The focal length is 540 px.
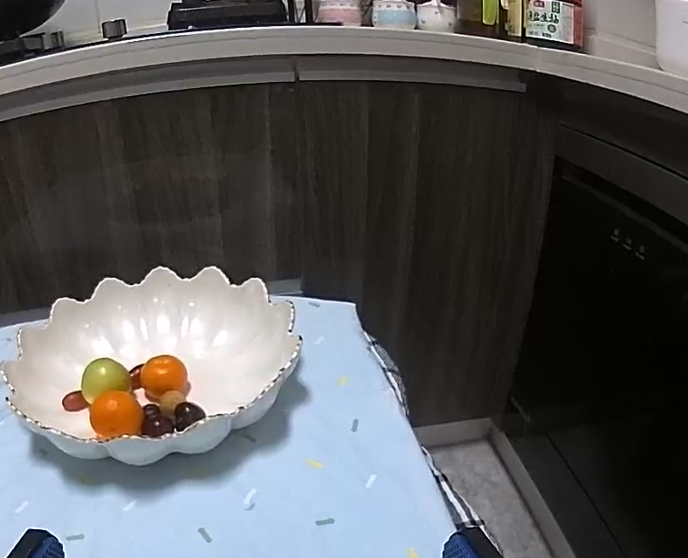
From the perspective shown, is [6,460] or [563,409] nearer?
[6,460]

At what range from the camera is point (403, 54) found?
2.326ft

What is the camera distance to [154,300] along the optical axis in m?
0.59

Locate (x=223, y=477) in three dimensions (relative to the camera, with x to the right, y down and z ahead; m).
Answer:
(-0.097, 0.160, 0.408)

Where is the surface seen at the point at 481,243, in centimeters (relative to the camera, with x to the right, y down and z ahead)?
(23.4, -6.5, 90.0)

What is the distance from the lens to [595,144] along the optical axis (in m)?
0.70

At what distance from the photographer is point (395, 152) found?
796mm

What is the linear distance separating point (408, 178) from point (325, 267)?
0.630 feet

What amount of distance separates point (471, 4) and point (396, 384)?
0.77m

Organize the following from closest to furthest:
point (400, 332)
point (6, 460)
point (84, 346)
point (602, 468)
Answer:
point (6, 460) → point (84, 346) → point (602, 468) → point (400, 332)

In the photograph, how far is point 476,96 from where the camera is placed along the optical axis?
0.78 metres

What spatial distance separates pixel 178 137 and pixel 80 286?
0.28m

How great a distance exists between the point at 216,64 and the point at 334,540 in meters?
0.60

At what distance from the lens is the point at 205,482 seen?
402mm

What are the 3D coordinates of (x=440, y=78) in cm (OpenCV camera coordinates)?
(15.0, -30.1, 76.0)

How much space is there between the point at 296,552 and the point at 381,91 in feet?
2.05

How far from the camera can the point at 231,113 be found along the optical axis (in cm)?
71.5

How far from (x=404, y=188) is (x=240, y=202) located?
0.818ft

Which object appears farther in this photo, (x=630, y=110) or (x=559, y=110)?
(x=559, y=110)

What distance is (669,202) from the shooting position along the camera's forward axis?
0.57 metres

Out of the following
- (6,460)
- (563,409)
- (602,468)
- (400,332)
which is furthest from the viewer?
(400,332)

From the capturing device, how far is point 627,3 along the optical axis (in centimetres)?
81.1

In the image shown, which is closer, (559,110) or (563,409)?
(559,110)
